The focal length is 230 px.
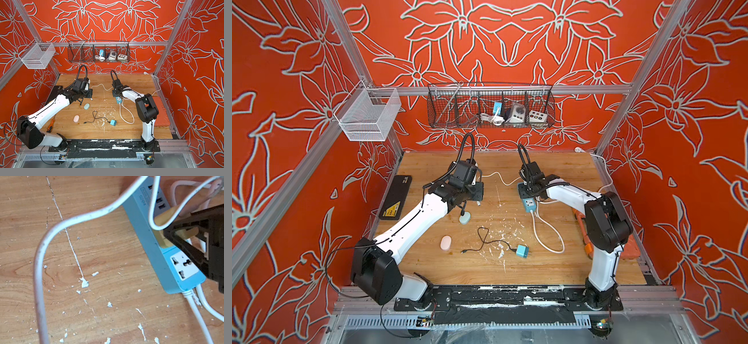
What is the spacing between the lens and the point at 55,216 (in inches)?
12.39

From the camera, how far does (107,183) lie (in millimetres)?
365

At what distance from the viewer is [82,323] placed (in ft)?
0.992

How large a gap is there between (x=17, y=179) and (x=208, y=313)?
1.110 feet

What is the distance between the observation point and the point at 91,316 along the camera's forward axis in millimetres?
310

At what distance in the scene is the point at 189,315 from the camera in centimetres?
37.9

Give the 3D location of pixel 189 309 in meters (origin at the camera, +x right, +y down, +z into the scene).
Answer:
(0.105, 0.067, 0.381)

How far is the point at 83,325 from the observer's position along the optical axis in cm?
30.2

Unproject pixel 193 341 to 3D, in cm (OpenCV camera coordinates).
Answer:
(10.7, 10.8, 37.2)

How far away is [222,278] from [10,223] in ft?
0.809

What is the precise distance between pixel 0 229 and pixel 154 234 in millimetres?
213

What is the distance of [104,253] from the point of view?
338 mm

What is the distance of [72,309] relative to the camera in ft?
0.981

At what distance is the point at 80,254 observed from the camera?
320 mm

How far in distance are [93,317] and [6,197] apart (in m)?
0.195

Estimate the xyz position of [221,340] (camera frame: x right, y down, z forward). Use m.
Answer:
(0.149, 0.108, 0.394)

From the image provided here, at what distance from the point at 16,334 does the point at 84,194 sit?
21.0 centimetres
